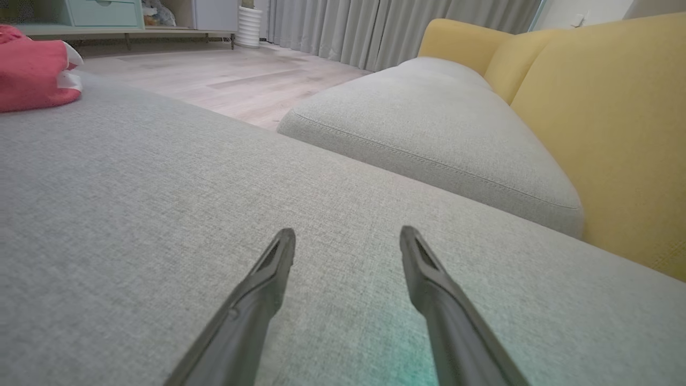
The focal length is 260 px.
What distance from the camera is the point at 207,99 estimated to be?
4.510ft

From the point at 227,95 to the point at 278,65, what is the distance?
1.127 meters

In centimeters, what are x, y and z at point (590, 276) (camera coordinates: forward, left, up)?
(18.0, -17.4, -4.4)

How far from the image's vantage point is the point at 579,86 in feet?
2.164

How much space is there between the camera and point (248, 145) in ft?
0.746

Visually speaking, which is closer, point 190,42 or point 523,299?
point 523,299

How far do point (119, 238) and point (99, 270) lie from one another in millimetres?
19

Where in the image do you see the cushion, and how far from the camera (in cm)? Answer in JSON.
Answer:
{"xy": [134, 215], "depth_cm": 13.0}

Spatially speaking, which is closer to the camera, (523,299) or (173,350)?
(173,350)

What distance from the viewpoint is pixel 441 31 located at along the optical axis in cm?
230.2

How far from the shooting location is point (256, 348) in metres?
0.070

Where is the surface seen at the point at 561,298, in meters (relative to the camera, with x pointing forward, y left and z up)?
(0.150, -0.127, -0.049)

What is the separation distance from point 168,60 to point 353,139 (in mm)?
2102

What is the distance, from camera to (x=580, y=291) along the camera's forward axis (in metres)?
0.161

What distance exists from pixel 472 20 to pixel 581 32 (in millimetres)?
2461

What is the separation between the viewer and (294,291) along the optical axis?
0.114 meters

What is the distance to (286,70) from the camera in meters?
2.285

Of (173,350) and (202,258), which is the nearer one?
(173,350)
